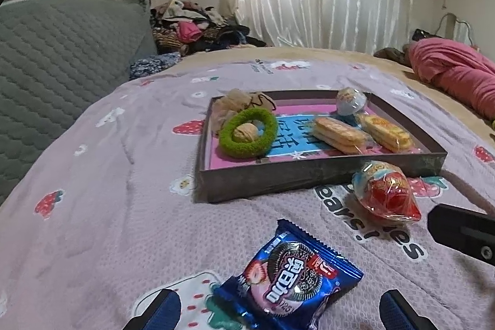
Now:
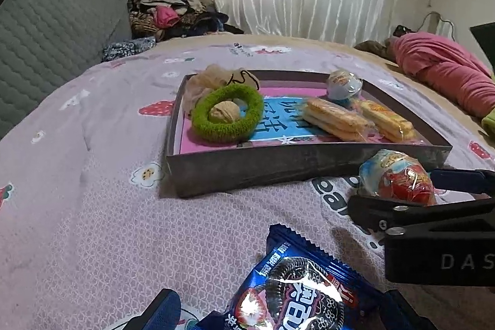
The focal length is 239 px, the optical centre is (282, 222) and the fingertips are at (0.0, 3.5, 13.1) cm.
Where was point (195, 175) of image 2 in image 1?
[222, 185]
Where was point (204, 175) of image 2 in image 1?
[229, 185]
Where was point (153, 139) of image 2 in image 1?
[187, 155]
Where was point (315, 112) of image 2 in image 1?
[321, 129]
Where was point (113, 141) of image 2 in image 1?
[152, 156]
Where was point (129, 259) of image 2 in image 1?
[171, 246]
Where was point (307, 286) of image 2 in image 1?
[297, 261]
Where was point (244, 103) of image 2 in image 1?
[262, 123]
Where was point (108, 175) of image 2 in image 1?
[151, 184]
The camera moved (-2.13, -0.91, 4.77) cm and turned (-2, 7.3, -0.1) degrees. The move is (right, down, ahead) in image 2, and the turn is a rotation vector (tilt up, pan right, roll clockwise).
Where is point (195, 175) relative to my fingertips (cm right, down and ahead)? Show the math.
Same point in image 1: (222, 185)
Lens distortion: small
Without the rotation = (222, 185) rotated by (2, -7.3, 0.1) degrees = (188, 175)
Parallax in x = 188 − 195 = -7 px, too small to triangulate
Depth by eye ≈ 16.4 cm
Right of the camera ≈ -6.3 cm
Down from the camera ≈ -3.4 cm
Offset = (right, down, depth) − fingertips = (-6.3, -3.4, 16.4) − (0.0, 3.5, 13.1) = (-6.3, -6.9, 3.3) cm
Would closing now pinch that exact spot? no
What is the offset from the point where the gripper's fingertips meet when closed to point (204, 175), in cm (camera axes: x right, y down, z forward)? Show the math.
Same point in image 1: (229, 185)
Lens distortion: small
Without the rotation = (229, 185) rotated by (2, -7.3, 0.1) degrees = (196, 175)
Parallax in x = 196 − 204 = -8 px, too small to triangulate
Depth by eye ≈ 16.6 cm
Right of the camera ≈ -5.7 cm
Down from the camera ≈ -3.4 cm
Offset = (right, down, depth) − fingertips = (-5.7, -3.4, 16.6) − (0.0, 3.5, 13.1) = (-5.7, -6.9, 3.5) cm
Would closing now pinch that exact spot? no
